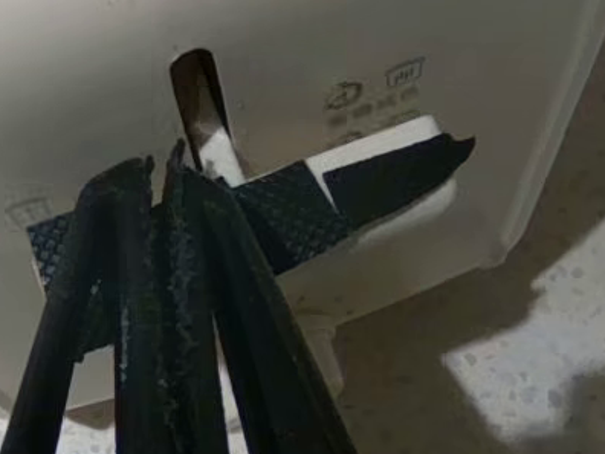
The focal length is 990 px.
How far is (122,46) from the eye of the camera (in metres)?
0.111

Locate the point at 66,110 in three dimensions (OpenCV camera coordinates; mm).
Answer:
(-28, -14, 114)

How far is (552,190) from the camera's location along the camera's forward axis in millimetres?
274

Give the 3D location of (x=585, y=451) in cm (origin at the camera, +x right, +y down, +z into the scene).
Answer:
(6.3, 5.2, 25.0)

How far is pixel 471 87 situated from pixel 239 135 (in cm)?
3.6

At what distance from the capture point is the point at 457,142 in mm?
151

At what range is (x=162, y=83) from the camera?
0.385ft

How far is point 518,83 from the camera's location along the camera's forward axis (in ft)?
0.497

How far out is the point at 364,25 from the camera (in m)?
0.124

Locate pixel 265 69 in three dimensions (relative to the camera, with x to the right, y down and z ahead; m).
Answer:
(-0.005, -0.019, 0.124)

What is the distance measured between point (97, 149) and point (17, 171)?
0.035 feet

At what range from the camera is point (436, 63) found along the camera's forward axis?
138 millimetres

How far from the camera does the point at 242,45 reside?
0.388 ft

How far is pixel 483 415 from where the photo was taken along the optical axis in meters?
0.252

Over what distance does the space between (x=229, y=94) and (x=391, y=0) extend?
2.2 cm

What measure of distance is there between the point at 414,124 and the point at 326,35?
28mm
